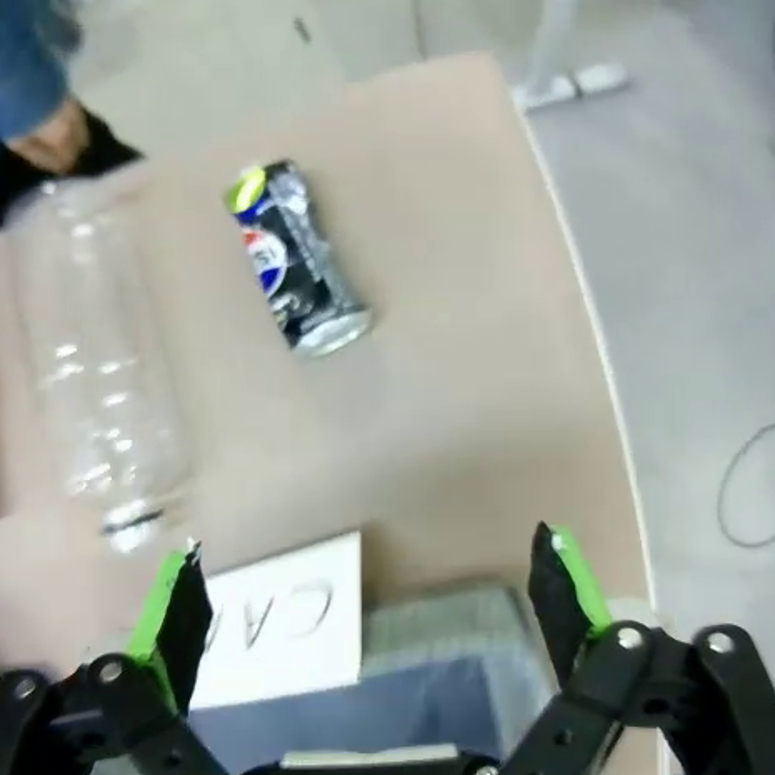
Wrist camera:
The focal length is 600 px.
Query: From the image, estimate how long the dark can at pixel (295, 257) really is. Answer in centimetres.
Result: 12.2 cm
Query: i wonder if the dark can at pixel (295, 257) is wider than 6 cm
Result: No
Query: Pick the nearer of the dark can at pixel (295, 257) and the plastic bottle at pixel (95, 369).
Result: The dark can
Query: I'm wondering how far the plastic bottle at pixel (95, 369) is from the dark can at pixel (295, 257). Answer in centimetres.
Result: 16.9 cm
